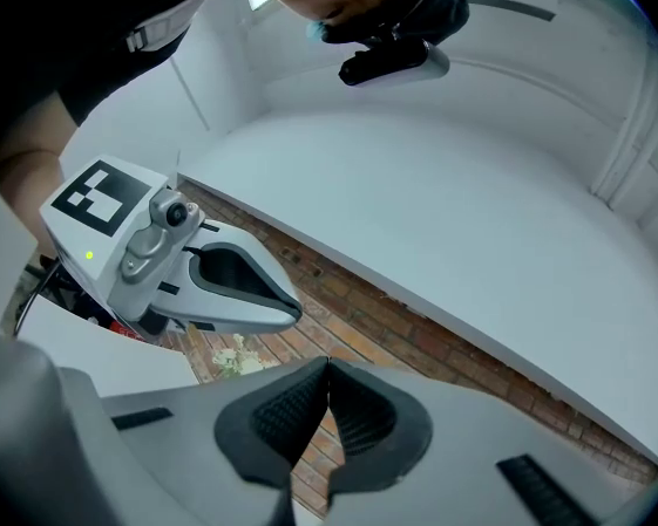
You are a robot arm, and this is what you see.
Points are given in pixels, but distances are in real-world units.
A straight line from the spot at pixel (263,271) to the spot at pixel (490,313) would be 500 millimetres long.
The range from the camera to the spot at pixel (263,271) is 136 millimetres.
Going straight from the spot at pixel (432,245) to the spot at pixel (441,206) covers 178 millimetres.
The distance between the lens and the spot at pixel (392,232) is 511 millimetres.
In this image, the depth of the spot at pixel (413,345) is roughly 458 millimetres.
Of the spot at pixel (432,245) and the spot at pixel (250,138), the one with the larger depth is the spot at pixel (250,138).
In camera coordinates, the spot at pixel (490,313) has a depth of 332 millimetres.
